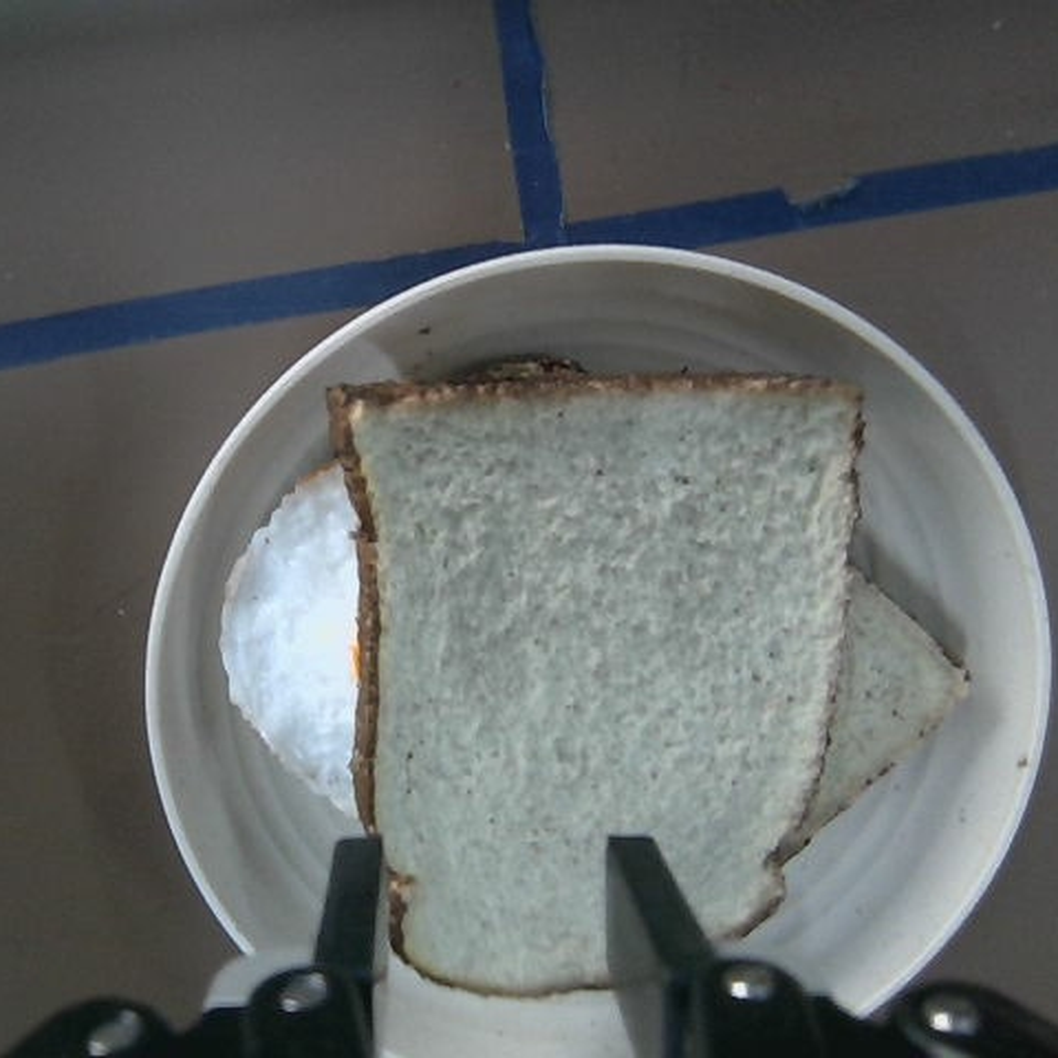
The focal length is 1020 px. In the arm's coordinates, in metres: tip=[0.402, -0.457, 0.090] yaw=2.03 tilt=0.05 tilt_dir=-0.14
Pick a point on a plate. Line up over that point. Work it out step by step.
Plate: at (895, 871)
Spot straight below the gripper: (485, 777)
Offset right in the picture ~ 0.099 m
Offset up in the picture ~ -0.037 m
Picture right, in the arm's axes = (cos(yaw), sin(yaw)) = (cos(2.03), sin(2.03)) = (-0.443, 0.896)
Picture up, in the arm's axes = (-sin(yaw), cos(yaw)) = (-0.896, -0.443)
Move = offset right * picture right + offset up * picture up = 0.099 * (-0.443, 0.896) + (-0.037) * (-0.896, -0.443) = (-0.011, 0.105) m
Target = tip + move = (0.402, -0.457) + (-0.011, 0.105) = (0.391, -0.352) m
Distance to move = sqrt((-0.011)**2 + 0.105**2) = 0.106 m
Lined up before the move (within 0.02 m)? 0.106 >= 0.02, so no
